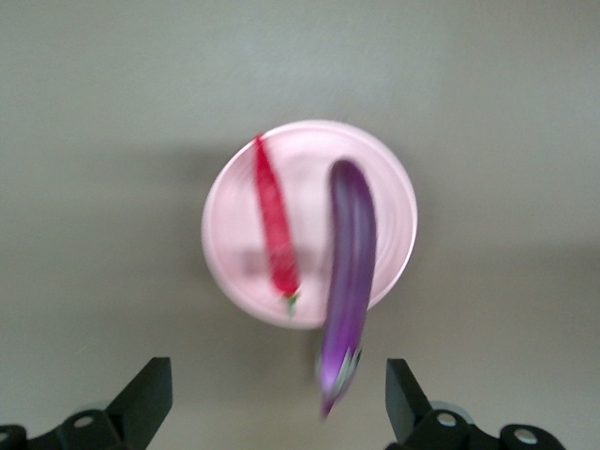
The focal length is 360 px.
Operator: How much does the wrist need to advance for the fingertips to be even with the eggplant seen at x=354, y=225, in mm? Format: JSON
Robot: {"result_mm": 149}
Operator: How big is the sideways gap from the hand to the eggplant, and which way, in mm? Format: JSON Use signs: + is left.
Robot: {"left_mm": -54}
Operator: lateral/vertical alignment correction for the plate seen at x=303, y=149
Use mm. Format: JSON Count left and down as positive.
Robot: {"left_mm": -10, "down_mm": -120}
Operator: How far ahead of the fingertips is the plate, measured along the gripper's pointing direction, in mm? Format: JSON
Robot: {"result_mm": 181}
